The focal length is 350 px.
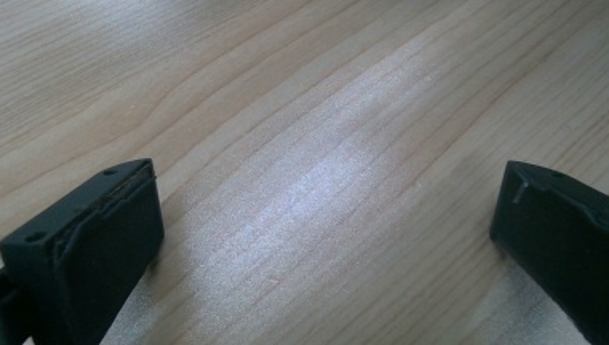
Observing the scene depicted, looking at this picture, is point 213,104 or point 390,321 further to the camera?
point 213,104

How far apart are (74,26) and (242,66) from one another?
6.5cm

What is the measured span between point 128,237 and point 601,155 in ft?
0.457

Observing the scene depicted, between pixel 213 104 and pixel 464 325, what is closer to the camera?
pixel 464 325

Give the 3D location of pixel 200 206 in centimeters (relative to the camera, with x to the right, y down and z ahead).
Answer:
(-3.0, 1.0, 10.1)

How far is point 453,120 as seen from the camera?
115 mm

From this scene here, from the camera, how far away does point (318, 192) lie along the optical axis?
10.3 cm

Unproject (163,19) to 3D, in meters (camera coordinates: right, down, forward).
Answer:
(-0.052, -0.057, 0.130)

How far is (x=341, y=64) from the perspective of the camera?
12.3 centimetres

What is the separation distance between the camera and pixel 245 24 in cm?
13.0

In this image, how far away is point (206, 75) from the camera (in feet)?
0.393

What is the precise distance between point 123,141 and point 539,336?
0.428 ft

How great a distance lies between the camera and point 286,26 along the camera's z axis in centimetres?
13.0

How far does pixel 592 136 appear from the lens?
113 mm

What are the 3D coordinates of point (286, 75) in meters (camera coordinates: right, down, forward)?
(-0.006, -0.033, 0.121)

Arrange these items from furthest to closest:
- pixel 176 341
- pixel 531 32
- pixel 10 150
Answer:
pixel 531 32, pixel 10 150, pixel 176 341

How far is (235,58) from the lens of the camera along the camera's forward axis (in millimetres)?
123

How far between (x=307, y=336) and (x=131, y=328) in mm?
45

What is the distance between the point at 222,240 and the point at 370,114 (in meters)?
0.061

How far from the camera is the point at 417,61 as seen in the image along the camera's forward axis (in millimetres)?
124

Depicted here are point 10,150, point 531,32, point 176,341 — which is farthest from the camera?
point 531,32

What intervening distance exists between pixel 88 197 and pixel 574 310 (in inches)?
3.77
